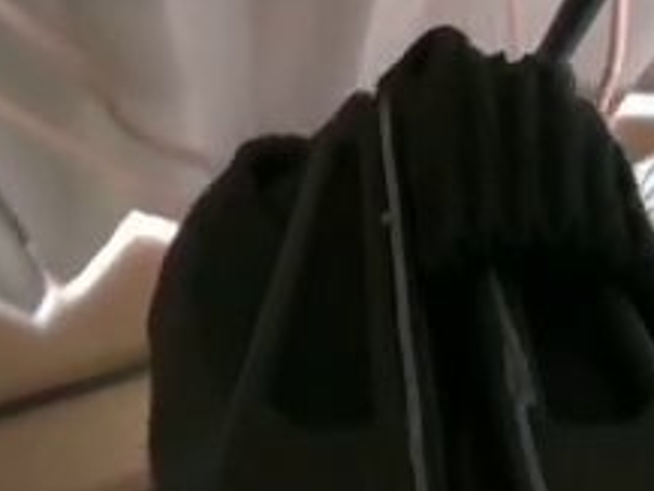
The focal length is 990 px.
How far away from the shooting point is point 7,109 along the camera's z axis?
92.8 cm

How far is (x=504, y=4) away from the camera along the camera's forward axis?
1.10 m

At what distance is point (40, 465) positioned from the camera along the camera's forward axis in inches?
51.81

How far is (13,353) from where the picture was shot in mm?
1360

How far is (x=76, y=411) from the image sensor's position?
4.400 feet

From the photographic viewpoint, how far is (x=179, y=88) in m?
0.99

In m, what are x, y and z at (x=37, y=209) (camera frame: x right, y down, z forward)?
(-0.332, -0.044, 1.137)

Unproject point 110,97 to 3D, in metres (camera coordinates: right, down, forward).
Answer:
(-0.227, -0.157, 1.027)

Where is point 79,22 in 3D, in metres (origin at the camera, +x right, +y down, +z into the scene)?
(-0.224, -0.204, 0.884)

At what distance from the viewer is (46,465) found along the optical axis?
4.320ft

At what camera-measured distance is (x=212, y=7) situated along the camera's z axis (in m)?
0.91

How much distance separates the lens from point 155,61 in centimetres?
93.5
